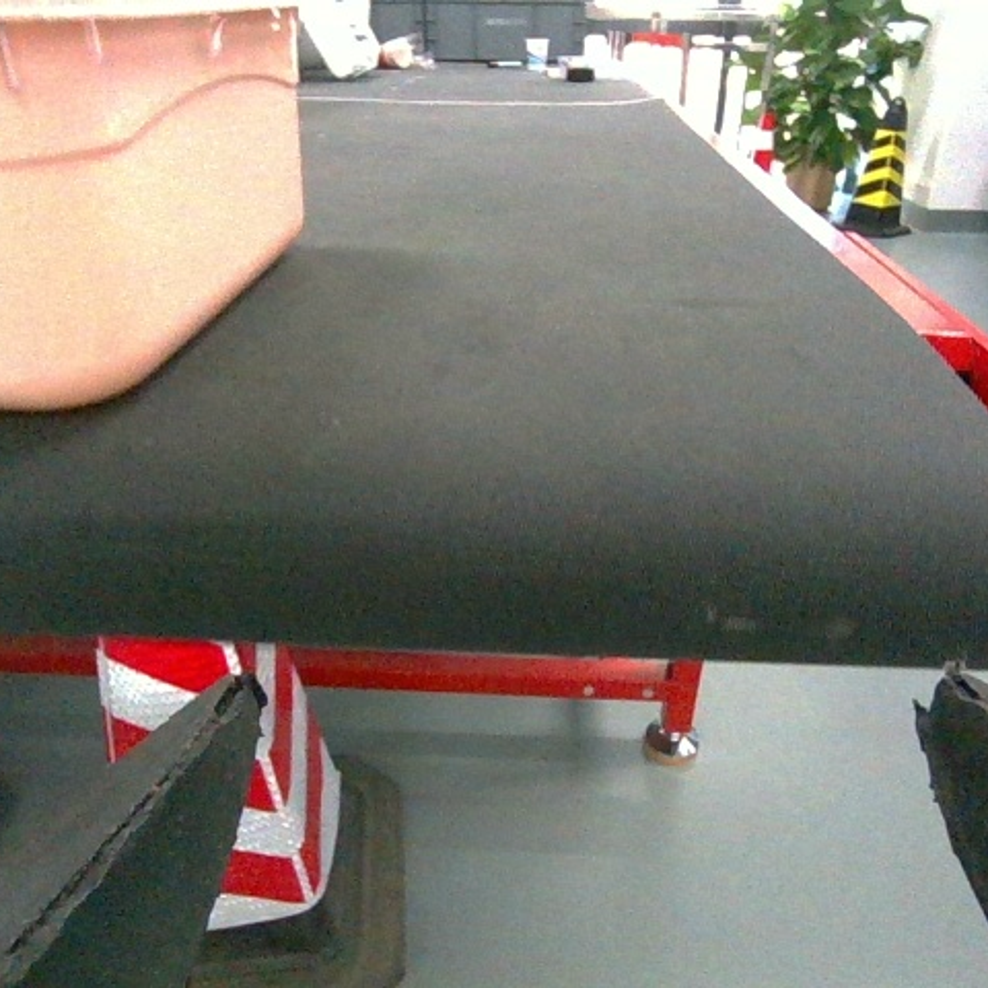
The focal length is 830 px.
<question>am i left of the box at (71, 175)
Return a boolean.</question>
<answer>false</answer>
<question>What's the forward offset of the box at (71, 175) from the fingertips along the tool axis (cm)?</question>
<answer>22.0</answer>
